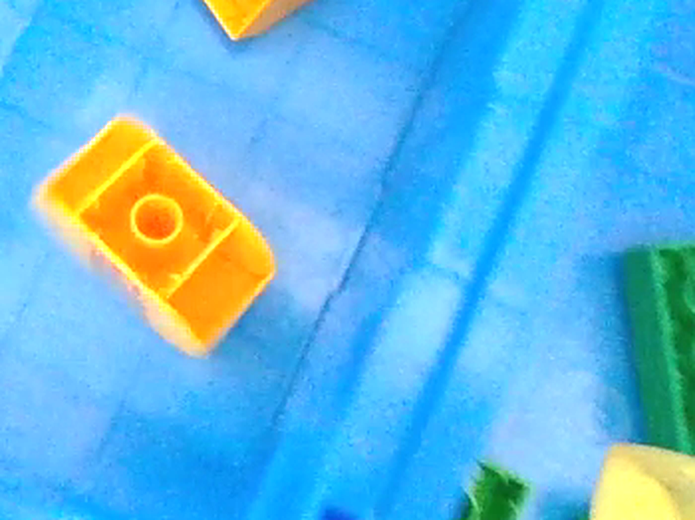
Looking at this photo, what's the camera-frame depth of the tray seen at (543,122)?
14.0 cm.

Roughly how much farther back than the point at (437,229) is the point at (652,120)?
12.0 cm.

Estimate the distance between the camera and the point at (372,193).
24.5 cm.

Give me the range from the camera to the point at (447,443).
13.3 cm.

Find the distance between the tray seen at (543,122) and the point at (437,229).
2.7 cm.

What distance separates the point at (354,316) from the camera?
17.5 cm.

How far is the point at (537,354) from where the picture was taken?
24.7 cm.

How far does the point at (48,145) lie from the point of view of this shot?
23.4 cm.

